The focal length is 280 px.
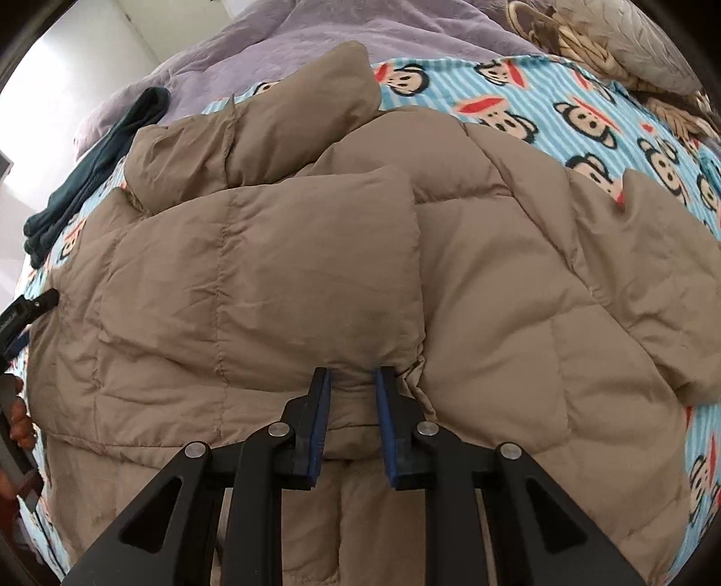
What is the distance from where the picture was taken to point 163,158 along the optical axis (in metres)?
0.142

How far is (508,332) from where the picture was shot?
9.3 centimetres

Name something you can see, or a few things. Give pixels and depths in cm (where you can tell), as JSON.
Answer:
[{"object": "brown patterned pillow", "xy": [608, 54]}, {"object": "large tan quilted puffer jacket", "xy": [315, 270], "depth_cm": 10.4}, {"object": "blue striped monkey-print blanket", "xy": [563, 104]}]

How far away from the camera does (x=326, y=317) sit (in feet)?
0.335

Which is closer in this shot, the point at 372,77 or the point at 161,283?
the point at 161,283

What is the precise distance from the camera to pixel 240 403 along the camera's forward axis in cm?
10.5

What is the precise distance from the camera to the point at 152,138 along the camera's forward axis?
0.488ft

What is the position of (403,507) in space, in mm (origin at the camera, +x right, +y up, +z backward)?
(18, -71, -78)

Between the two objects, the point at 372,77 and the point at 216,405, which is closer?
the point at 216,405

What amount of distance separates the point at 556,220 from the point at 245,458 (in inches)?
6.34

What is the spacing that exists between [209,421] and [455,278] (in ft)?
0.396

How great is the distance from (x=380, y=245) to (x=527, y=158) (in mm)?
116

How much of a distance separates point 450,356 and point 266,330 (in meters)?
0.071

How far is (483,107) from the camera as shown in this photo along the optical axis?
185 millimetres

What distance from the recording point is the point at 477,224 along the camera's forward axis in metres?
0.114

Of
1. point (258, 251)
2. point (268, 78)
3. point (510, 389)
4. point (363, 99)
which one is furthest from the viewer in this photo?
point (268, 78)

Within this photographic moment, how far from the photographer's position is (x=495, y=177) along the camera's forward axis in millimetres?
120

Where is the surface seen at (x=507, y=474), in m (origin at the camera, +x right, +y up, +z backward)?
(0.040, -0.044, -0.054)
